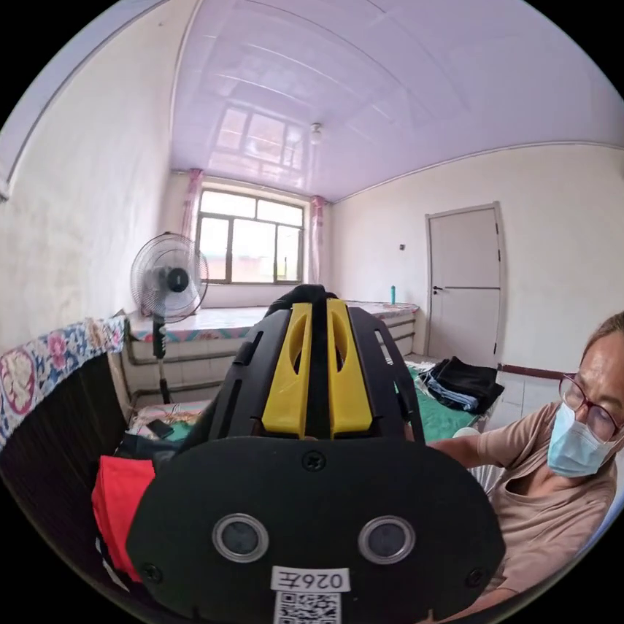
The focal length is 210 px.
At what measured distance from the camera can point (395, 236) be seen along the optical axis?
3.775 meters

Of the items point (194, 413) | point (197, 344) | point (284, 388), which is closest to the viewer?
point (284, 388)

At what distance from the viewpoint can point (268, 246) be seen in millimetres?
4552

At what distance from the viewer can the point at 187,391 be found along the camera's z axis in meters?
1.672

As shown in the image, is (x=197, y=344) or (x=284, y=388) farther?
(x=197, y=344)

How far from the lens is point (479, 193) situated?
7.613 ft

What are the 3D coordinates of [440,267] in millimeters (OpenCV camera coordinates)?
(2215, -759, 3079)

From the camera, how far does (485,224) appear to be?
2.349 meters

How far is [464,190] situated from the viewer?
8.249ft

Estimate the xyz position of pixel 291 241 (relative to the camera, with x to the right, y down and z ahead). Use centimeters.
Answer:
(-51.2, -171.3, 486.0)

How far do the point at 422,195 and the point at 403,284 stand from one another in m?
1.812

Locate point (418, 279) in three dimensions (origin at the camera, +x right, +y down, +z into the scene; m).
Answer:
(1.981, -0.590, 3.485)

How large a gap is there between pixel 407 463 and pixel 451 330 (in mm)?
3832

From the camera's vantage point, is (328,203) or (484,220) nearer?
(484,220)

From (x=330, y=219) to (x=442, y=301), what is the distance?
3464 millimetres

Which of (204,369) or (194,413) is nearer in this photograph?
(194,413)

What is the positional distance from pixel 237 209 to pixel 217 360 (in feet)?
11.679

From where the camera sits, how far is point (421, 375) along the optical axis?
153.9 centimetres

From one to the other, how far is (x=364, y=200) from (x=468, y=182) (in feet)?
7.679

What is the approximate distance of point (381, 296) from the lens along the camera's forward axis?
4.152 meters

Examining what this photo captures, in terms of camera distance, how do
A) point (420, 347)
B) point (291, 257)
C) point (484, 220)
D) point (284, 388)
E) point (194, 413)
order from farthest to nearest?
point (291, 257)
point (420, 347)
point (484, 220)
point (194, 413)
point (284, 388)

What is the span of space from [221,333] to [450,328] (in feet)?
11.337

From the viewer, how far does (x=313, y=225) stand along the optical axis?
4.763 meters
